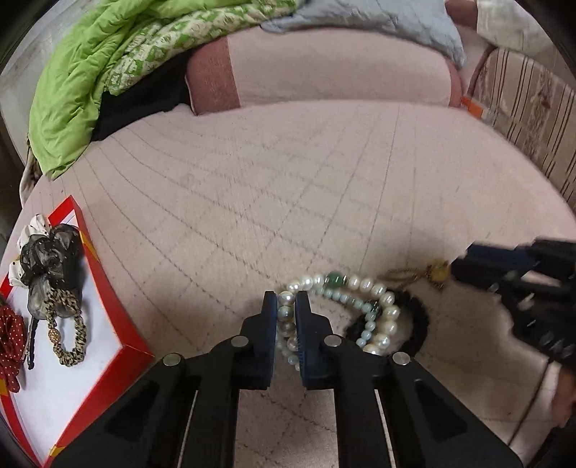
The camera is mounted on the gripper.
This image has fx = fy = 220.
Query: Give the 3D distance separating the long pink pillow located at (x=334, y=68) and the point at (x=435, y=164). Give it in centimetres. Return JSON.
Result: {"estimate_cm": 31.5}
Query: The long pink pillow located at (x=334, y=68) vs the point at (x=455, y=136): is the first one nearer the camera? Return JSON.
Result: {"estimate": false}
Query: From where this photo was taken, how far away is the point at (x=435, y=164)? Give it in centimetres. Return JSON.
Result: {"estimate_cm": 23.7}
Query: Distance of the red-rimmed box located at (x=104, y=288) from the lens? Give it in centimetres. Return JSON.
Result: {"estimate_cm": 12.0}
Query: How far back from the point at (x=219, y=354) is the point at (x=112, y=335) along the optical axis? Give it in centimetres. Return JSON.
Result: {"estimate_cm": 4.2}
Query: Please report how much more distance separates the camera from the point at (x=144, y=93) than from the point at (x=439, y=156). Give it in centimetres. Return JSON.
Result: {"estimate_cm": 7.9}
Query: Estimate depth: the point at (x=427, y=275). Give it in centimetres. Return JSON.
Result: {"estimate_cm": 14.5}
